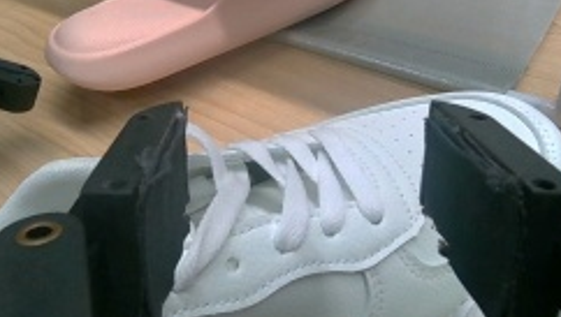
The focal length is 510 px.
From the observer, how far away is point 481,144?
85mm

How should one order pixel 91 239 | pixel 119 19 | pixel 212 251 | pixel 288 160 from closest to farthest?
pixel 91 239
pixel 212 251
pixel 288 160
pixel 119 19

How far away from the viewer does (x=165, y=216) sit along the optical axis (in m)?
0.08

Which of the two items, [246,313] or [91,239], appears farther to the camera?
[246,313]

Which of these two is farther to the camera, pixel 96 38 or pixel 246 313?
pixel 96 38

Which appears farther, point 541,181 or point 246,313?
point 246,313

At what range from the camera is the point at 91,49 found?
1.034 feet

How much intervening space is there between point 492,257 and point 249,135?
0.714ft

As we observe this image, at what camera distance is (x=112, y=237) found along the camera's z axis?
2.86 inches

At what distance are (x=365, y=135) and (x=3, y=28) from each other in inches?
15.01

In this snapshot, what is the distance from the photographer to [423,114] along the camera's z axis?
0.657ft

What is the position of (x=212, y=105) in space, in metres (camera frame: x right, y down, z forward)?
(-0.043, -0.034, 0.312)

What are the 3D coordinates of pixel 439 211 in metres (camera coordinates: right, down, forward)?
(0.029, 0.010, 0.096)

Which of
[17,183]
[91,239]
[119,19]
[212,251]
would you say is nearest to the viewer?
[91,239]

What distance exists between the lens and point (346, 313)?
0.506 feet

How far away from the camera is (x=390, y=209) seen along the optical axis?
16.0 centimetres

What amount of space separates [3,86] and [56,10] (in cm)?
18.4

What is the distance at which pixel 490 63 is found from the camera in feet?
0.95

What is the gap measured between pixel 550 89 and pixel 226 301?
8.82 inches

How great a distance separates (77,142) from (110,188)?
10.23 inches

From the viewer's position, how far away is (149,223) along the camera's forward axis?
0.07 metres

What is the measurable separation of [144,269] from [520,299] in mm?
55

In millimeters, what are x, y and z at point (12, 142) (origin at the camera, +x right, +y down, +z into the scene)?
(-174, -11, 322)
